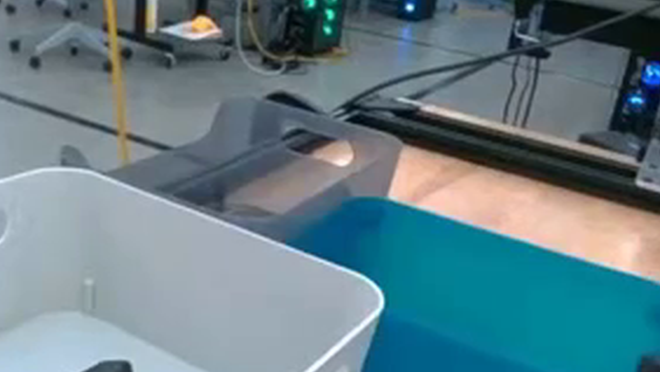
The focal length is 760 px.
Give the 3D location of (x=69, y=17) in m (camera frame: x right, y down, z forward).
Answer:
(-1.727, -1.106, 5.068)

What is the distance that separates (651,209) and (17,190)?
1.823 feet

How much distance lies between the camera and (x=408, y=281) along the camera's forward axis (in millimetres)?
455

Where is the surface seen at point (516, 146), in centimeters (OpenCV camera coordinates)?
(19.2, -4.0, 79.5)

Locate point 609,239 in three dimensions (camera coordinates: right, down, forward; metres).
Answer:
(0.226, 0.044, 0.617)

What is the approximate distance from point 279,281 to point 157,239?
0.07 m

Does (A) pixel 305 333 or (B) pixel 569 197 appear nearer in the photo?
(A) pixel 305 333

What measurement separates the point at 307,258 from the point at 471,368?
84mm

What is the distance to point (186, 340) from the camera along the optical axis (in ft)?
1.22

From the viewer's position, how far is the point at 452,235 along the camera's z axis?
0.44 metres

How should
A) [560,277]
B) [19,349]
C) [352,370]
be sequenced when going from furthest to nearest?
[560,277] > [19,349] > [352,370]

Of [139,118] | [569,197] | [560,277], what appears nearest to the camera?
[560,277]

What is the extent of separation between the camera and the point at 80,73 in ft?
13.40

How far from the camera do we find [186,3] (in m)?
5.21

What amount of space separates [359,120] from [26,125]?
2.77 m

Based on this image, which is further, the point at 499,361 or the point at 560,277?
the point at 560,277

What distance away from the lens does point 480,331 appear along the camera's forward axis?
0.44 meters

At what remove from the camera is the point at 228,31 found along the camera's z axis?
5081mm

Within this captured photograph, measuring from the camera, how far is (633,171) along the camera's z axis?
0.76 meters

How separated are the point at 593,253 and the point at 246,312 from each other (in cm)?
33.9

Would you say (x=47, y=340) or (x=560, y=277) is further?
(x=560, y=277)

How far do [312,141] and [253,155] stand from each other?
48 mm

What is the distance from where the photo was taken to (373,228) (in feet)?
1.50
